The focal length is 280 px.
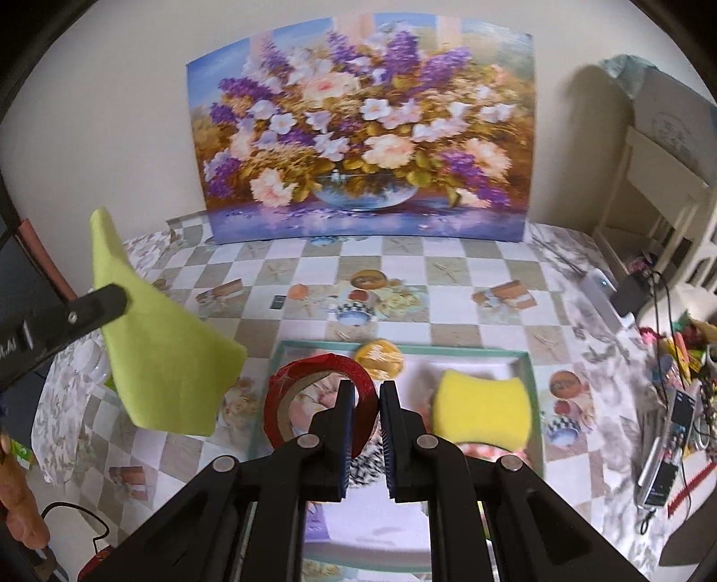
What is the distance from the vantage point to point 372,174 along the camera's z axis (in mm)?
390

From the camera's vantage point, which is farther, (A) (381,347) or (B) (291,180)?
(B) (291,180)

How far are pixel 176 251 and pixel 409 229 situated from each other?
0.504 metres

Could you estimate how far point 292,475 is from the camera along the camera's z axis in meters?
0.063

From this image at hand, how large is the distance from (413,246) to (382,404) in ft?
1.193

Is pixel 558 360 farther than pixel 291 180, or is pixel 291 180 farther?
pixel 291 180

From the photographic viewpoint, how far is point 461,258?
0.404 metres

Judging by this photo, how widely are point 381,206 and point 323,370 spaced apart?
0.364m

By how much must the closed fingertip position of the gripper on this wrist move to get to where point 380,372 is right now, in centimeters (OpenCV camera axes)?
(1.8, 2.4, 16.0)

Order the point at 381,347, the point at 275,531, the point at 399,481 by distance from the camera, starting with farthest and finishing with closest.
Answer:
the point at 381,347, the point at 399,481, the point at 275,531

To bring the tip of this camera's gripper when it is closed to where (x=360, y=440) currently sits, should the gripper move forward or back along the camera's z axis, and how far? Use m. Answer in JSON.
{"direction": "back", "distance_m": 0.019}

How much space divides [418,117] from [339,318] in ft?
1.053

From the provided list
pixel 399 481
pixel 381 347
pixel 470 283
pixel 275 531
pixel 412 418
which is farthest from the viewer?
pixel 470 283

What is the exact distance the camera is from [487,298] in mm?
357

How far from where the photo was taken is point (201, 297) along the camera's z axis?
410mm

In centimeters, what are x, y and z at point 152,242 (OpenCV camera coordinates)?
(-56.5, -19.6, 55.8)

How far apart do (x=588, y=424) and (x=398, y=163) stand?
0.452 m

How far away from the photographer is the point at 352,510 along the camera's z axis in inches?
8.59

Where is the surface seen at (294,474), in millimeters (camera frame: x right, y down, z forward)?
(-19, 43, 64)

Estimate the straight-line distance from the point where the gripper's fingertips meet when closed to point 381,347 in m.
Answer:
0.147

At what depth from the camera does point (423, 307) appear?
357mm

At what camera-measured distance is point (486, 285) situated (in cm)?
36.9

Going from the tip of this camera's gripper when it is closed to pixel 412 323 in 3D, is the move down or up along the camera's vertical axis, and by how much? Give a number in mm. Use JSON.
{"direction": "up", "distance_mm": 26}

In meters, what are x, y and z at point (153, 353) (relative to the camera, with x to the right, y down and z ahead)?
(-0.121, 0.022, 0.123)

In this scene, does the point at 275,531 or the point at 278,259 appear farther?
the point at 278,259

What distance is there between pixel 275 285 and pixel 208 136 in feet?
1.026

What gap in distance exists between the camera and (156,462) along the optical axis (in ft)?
0.806
